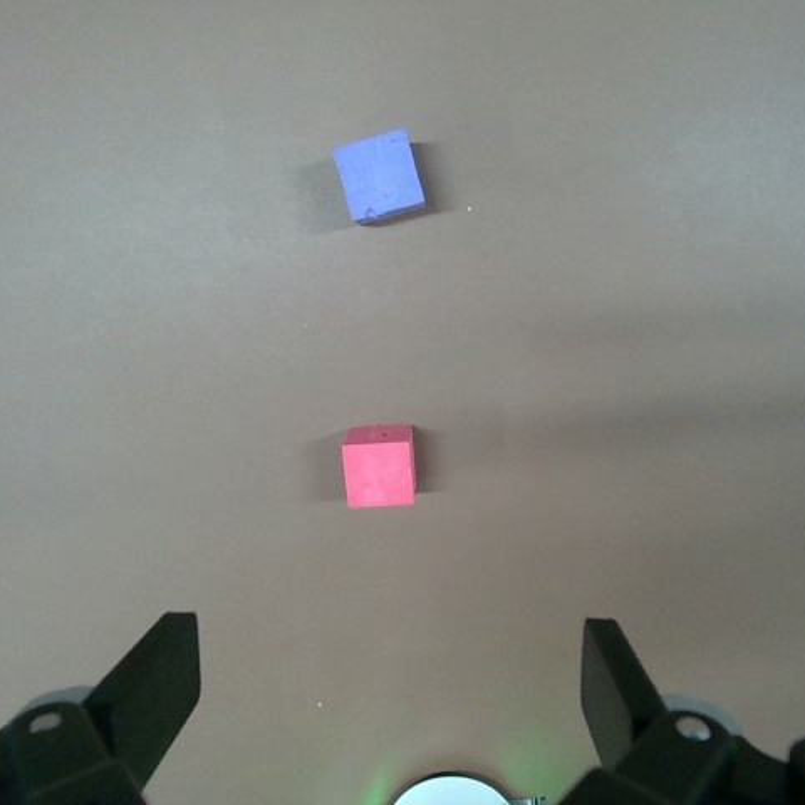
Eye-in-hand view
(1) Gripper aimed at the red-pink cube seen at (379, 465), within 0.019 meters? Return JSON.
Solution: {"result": false}
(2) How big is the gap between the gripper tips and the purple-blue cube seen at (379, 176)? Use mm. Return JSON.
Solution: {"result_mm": 440}
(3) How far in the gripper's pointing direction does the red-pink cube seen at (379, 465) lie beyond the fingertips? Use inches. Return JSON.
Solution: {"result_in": 16.2}
